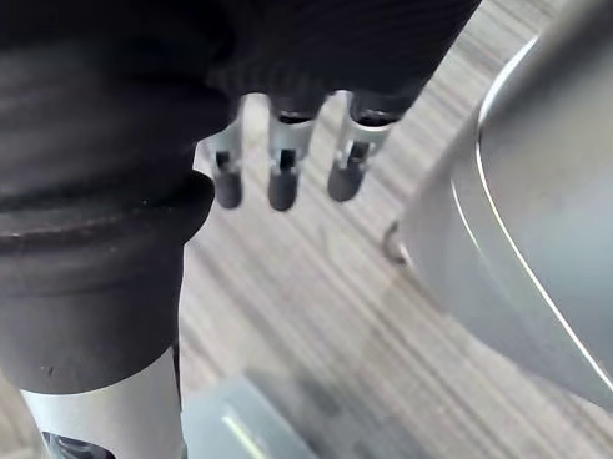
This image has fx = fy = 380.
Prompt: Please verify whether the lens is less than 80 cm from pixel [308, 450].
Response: Yes.

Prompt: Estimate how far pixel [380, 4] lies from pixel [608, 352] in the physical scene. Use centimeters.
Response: It's about 13.5 cm.

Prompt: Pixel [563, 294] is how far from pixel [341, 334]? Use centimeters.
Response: ~46.1 cm

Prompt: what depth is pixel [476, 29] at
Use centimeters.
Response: 57.6 cm from the camera.

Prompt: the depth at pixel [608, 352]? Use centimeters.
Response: Depth: 13.3 cm.

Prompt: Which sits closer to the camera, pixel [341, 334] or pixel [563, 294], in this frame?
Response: Should be pixel [563, 294].

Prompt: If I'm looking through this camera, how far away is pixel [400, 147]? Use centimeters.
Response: Close to 58.1 cm.

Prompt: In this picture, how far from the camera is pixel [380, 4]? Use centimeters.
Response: The depth is 6.9 cm.

